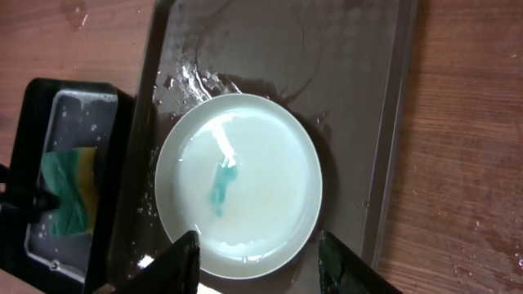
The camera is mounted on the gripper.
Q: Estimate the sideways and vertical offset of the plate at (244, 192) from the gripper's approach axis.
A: Left 1.6 cm / down 9.0 cm.
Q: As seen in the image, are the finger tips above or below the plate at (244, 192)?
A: Below.
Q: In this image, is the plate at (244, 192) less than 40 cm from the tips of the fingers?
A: Yes.
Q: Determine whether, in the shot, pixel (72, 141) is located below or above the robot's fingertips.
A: Above.
